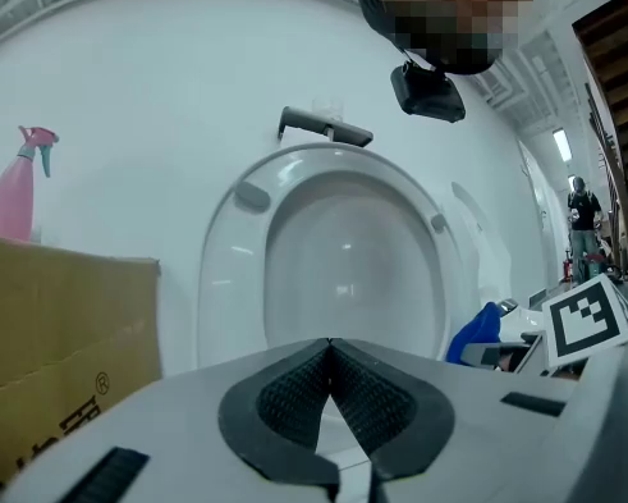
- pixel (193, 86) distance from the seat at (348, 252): 78.2 cm.
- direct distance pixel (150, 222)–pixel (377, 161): 55.6 cm.
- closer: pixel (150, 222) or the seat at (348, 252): The seat at (348, 252).
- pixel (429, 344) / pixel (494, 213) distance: 134.3 cm.
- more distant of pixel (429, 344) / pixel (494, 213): Pixel (494, 213).
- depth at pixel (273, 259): 20.4 cm.
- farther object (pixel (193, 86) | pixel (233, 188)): Pixel (193, 86).
